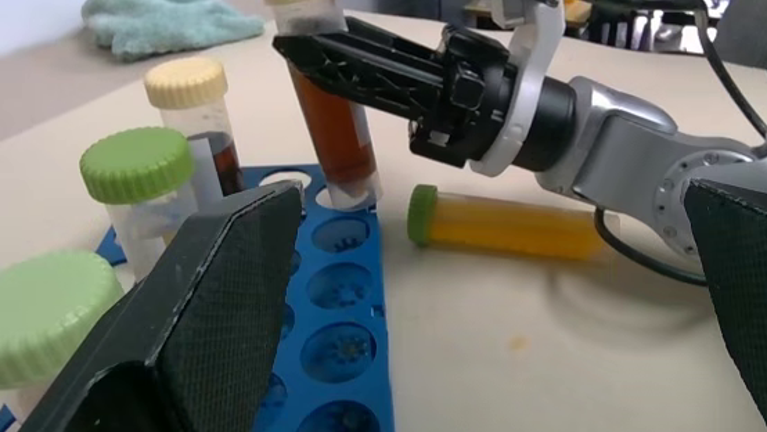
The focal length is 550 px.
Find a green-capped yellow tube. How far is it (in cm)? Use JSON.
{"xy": [510, 226], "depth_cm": 30.3}
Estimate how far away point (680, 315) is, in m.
0.268
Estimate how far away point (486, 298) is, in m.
0.281
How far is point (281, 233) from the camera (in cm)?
8.8
